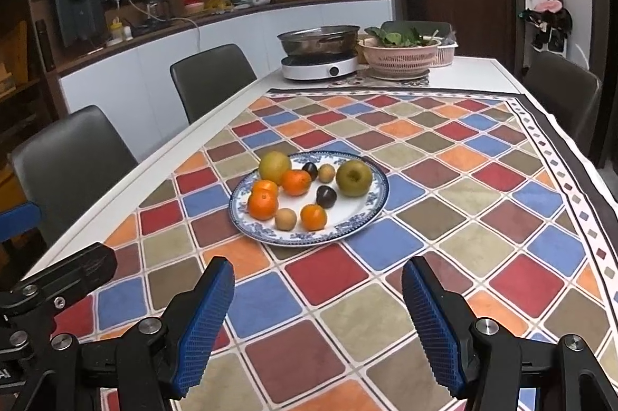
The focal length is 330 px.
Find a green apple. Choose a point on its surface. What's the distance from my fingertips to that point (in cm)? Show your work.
Where the fingertips would meet: at (320, 264), depth ≈ 12.9 cm
Green apple: at (352, 176), depth ≈ 41.4 cm
Forward = object depth − fingertip depth = 41.4 − 12.9 = 28.5 cm
Right of the fingertips ≈ 4.3 cm
Down from the fingertips ≈ -3.5 cm
Total distance = √(forward² + right² + down²) = √(28.5² + 4.3² + (-3.5)²) = 29.0 cm
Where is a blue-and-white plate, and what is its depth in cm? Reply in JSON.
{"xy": [349, 214], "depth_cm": 39.8}
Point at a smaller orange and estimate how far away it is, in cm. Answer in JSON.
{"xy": [261, 202], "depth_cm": 40.0}
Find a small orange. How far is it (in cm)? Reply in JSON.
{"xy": [314, 219], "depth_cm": 37.4}
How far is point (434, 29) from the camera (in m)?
1.322
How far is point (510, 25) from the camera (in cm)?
193.6
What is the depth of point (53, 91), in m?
0.807
